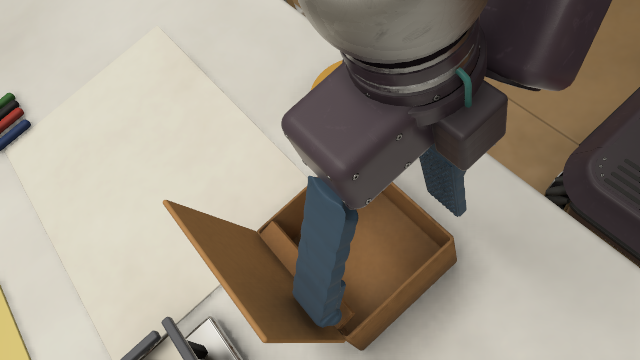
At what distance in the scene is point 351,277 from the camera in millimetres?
476

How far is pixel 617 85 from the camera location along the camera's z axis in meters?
1.446

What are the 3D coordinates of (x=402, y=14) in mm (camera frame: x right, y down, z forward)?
(28, -55, 170)

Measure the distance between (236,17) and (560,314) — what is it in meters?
0.523

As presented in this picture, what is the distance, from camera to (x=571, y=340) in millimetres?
406

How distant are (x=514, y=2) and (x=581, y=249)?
0.271 metres

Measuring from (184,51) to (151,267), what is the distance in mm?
299

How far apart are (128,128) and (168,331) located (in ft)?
1.054

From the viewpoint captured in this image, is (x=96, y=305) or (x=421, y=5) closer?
(x=421, y=5)

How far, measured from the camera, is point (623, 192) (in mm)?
1120

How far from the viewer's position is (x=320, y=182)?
0.929 ft

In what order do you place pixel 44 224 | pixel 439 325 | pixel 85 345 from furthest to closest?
pixel 44 224
pixel 85 345
pixel 439 325

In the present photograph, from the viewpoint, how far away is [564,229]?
1.458 feet

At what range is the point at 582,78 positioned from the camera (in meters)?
1.486

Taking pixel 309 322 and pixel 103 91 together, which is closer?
pixel 309 322

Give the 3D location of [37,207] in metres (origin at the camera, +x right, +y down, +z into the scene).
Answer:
(-0.349, 0.034, 0.626)

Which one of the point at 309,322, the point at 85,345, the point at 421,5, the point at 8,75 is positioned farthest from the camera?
the point at 8,75

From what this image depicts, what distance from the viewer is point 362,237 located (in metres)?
0.490

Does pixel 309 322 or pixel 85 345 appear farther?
pixel 85 345

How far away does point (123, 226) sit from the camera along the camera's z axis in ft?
1.892

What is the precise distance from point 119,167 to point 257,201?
19.7cm

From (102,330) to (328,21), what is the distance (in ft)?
1.516

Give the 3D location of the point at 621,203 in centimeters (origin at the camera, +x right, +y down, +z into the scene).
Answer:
(66.3, 5.2, 111.6)
